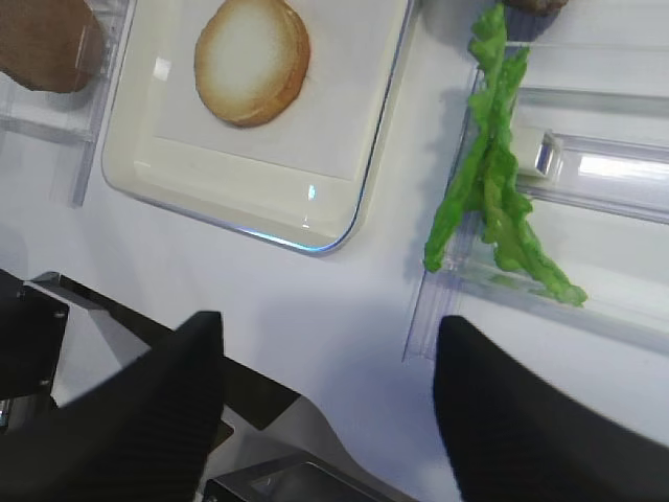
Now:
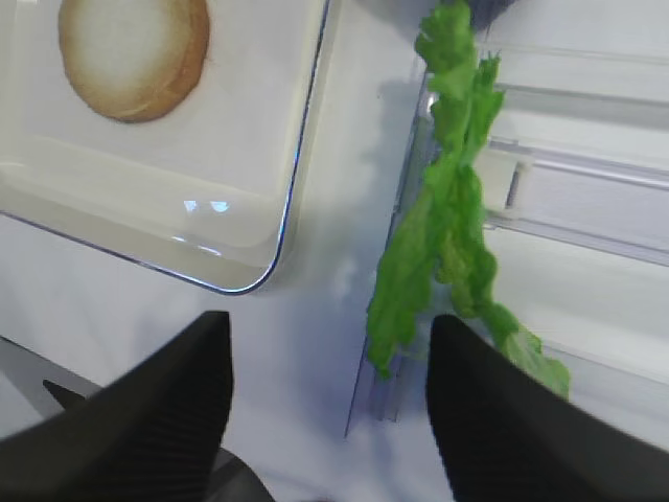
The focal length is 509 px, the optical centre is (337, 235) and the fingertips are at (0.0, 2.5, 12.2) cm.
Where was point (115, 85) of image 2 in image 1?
[235, 96]
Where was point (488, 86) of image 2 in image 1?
[519, 61]
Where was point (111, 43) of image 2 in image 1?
[235, 65]
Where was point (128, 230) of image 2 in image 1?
[232, 209]
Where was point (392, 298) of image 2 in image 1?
[445, 223]
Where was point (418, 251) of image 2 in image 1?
[466, 188]
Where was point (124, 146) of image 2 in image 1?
[236, 145]
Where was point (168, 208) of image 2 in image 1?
[268, 193]
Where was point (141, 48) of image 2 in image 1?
[258, 69]
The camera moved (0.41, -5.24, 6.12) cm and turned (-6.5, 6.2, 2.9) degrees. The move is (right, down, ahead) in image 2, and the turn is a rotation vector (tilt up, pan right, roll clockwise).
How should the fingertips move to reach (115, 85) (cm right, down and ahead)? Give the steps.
In image 1: (235, 96)
Lens distortion: small
Without the rotation = (235, 96) rotated by (6.5, -6.2, -2.9) degrees = (162, 34)
Shift in y = 34 - 85 = -51 px
Pixels from centre = 34 - 235 = -201 px
Depth = (focal length × move down - pixels from centre × move ahead) / shift = (509 × (-5.24) - (-201) × 6.12) / (-51) = (-2667.16 - (-1230.12)) / (-51) = -1437.04 / (-51) = 28.2 cm
Right of the camera = (x - centre x) × depth / focal length = (115 - 337) × 28.2 / 509 = -12.3 cm
Down from the camera = (y - centre y) × depth / focal length = (85 - 235) × 28.2 / 509 = -8.3 cm
Offset = (right, down, depth) - fingertips = (-12.3, -8.3, 28.2) - (0.0, 2.5, 12.2) = (-12.3, -10.8, 16.0) cm
Would the fingertips close on that exact spot? no
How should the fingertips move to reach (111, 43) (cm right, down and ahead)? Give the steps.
In image 1: (235, 65)
Lens distortion: small
Without the rotation = (235, 65) rotated by (6.5, -6.2, -2.9) degrees = (159, -1)
Shift in x = 159 - 111 = 48 px
Pixels from centre = 159 - 337 = -178 px
Depth = (focal length × move right - pixels from centre × move ahead) / shift = (509 × 0.41 - (-178) × 6.12) / 48 = (208.69 - (-1089.36)) / 48 = 1298.05 / 48 = 27.0 cm
Right of the camera ≈ -11.9 cm
Down from the camera ≈ -10.1 cm
Offset = (right, down, depth) - fingertips = (-11.9, -10.1, 27.0) - (0.0, 2.5, 12.2) = (-11.9, -12.6, 14.8) cm
Would the fingertips close on that exact spot? no
